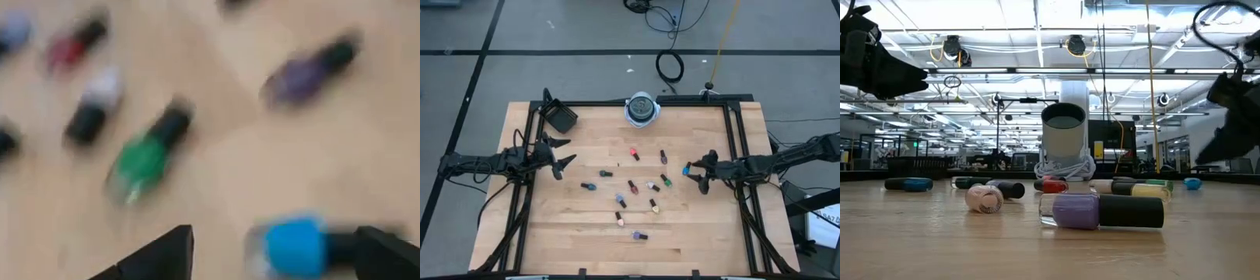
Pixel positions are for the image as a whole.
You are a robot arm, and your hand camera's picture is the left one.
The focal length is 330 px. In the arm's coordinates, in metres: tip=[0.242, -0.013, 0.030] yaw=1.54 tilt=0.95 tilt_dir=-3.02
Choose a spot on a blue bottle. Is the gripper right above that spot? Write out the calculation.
Blue bottle: pixel (296, 246)
Where the gripper would land: (280, 264)
Gap right in the image ≈ 0.008 m
Gap up in the image ≈ 0.006 m
Image right, in the arm's axes = (cos(yaw), sin(yaw)) = (cos(1.54), sin(1.54)) = (0.031, 1.000)
Image up, in the arm's axes = (-sin(yaw), cos(yaw)) = (-1.000, 0.031)
Move = gap right × image right + gap up × image up = 0.008 × (0.031, 1.000) + 0.006 × (-1.000, 0.031) = (-0.006, 0.008) m
New position = tip + move = (0.242, -0.013) + (-0.006, 0.008) = (0.236, -0.005) m
Distance to move = √((-0.006)² + 0.008²) = 0.010 m
Lined up (within 0.02 m)? 0.010 < 0.02, so yes
